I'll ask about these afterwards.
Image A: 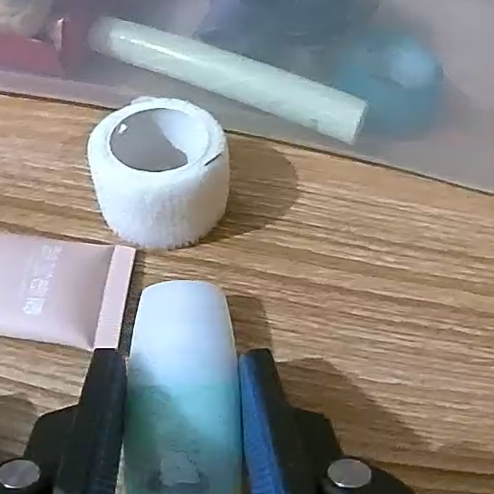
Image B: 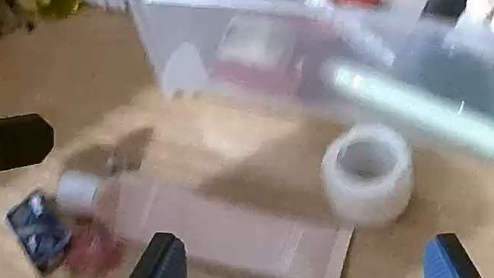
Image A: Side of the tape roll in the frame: left.
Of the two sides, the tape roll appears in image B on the right.
